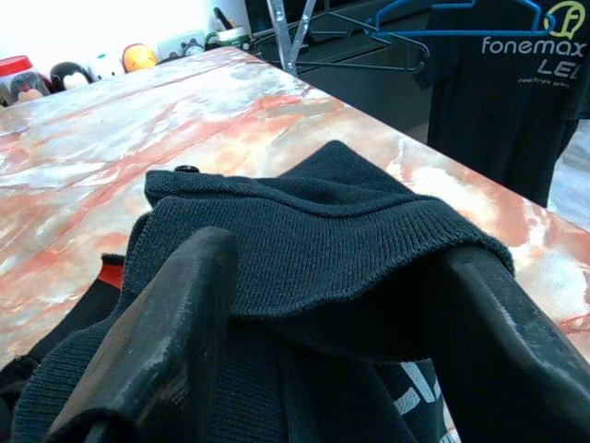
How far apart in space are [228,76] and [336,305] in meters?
0.533

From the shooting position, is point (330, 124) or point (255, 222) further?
point (330, 124)

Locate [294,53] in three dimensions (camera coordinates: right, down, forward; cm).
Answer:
(-0.7, -30.9, 68.8)

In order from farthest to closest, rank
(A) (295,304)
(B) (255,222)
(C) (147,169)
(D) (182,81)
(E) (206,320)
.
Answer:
1. (D) (182,81)
2. (C) (147,169)
3. (B) (255,222)
4. (A) (295,304)
5. (E) (206,320)

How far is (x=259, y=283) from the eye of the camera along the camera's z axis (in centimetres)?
10.3

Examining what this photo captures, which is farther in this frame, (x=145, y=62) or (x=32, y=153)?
(x=145, y=62)

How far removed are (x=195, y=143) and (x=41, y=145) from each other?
0.226 m

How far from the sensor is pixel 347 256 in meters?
0.100

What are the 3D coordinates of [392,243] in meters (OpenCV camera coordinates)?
(0.023, 0.006, 0.091)

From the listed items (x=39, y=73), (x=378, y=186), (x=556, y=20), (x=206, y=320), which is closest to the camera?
(x=206, y=320)

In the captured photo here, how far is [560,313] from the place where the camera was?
17.3 centimetres

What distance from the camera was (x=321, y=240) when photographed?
11.3 cm

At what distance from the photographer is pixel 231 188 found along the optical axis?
0.454 feet

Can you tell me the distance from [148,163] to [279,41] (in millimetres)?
428

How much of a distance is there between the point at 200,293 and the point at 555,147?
3.545ft

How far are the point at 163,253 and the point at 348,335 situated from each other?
6.1 centimetres

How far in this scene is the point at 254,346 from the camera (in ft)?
0.326

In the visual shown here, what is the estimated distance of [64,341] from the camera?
9.6 cm

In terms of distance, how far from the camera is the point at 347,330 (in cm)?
9.6

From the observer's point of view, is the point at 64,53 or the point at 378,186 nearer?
the point at 378,186

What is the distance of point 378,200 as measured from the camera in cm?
12.4

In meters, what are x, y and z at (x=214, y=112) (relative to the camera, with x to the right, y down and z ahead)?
(-0.101, -0.129, 0.447)

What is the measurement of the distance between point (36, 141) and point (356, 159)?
1.566 feet
